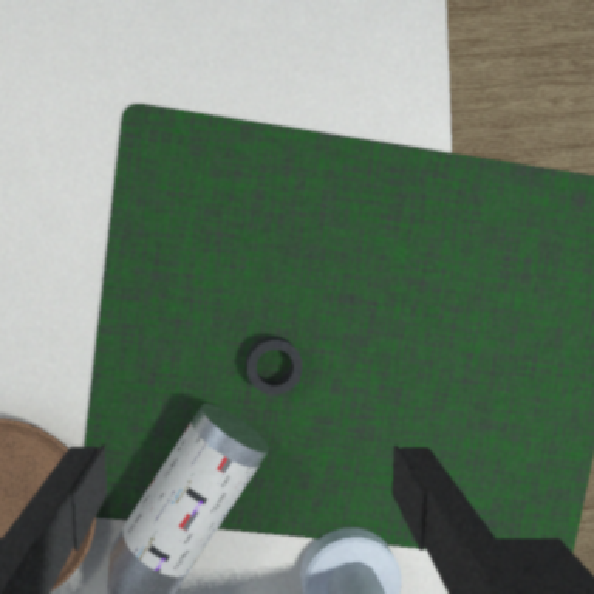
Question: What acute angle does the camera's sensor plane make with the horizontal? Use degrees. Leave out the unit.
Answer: 11

